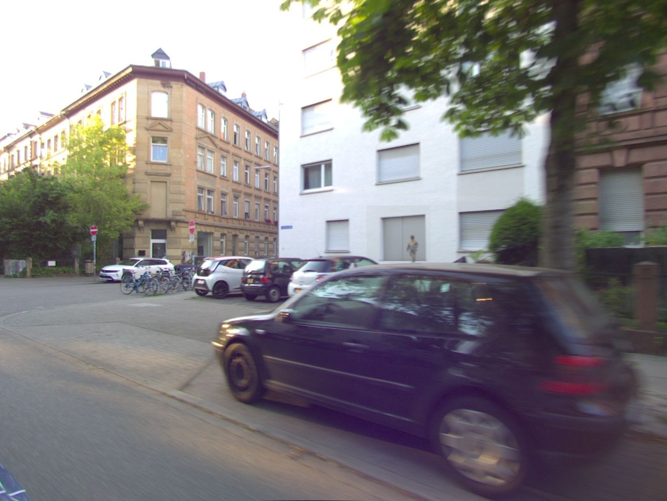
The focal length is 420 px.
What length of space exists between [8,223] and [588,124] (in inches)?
1160

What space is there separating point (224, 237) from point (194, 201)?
5.50 meters

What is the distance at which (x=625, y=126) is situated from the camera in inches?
155

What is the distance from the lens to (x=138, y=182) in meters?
30.7

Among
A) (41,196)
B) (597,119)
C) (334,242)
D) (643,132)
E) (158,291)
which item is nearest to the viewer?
(597,119)

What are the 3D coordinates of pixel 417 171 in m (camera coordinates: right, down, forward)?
(3.26, -3.00, 16.44)

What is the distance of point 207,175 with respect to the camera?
34.9 meters

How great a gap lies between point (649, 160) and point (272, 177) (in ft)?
127

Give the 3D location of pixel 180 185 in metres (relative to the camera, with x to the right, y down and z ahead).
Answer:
(-11.87, -4.89, 31.59)

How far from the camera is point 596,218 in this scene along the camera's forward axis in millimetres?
12681

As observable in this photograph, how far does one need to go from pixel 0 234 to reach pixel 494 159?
29.5 meters

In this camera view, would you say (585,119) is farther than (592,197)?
No

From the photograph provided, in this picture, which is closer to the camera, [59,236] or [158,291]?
[158,291]

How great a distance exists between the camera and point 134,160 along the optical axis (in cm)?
3075

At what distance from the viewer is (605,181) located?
12812 millimetres

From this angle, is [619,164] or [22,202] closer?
[619,164]

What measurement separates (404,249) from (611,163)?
7.18 meters

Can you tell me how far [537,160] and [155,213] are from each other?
2674 cm

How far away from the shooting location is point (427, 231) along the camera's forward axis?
1605 cm

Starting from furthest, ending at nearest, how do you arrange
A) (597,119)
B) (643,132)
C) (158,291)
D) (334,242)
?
1. (334,242)
2. (158,291)
3. (643,132)
4. (597,119)

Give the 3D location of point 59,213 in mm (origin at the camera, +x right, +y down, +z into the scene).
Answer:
(-17116, -2239, 25121)

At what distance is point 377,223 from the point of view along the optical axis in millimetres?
17469

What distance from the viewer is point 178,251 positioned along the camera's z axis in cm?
3152
